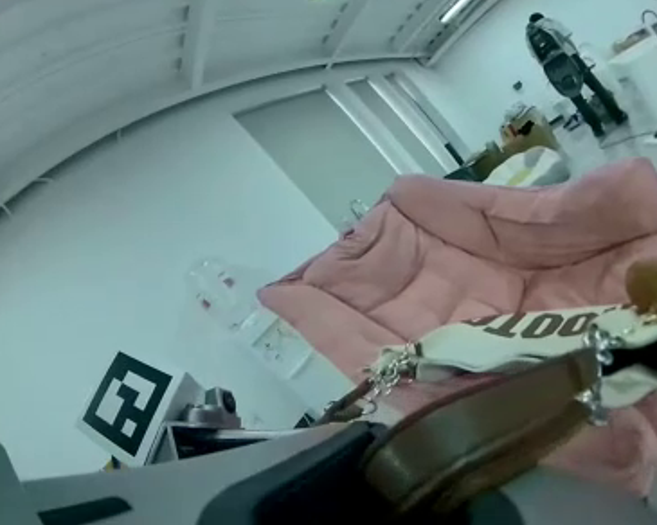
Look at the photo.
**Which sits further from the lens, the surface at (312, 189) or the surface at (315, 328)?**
The more distant is the surface at (312, 189).

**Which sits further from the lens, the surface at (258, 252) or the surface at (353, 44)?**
The more distant is the surface at (353, 44).

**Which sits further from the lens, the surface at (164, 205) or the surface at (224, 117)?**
The more distant is the surface at (224, 117).

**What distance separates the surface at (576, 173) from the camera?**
Roughly 1.75 metres from the viewpoint.

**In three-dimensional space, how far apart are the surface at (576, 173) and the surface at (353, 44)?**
About 3.32 metres, straight-line.

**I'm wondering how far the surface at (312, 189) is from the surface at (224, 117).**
1.08 metres

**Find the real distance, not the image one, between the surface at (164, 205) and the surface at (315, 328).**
Around 1.93 metres.

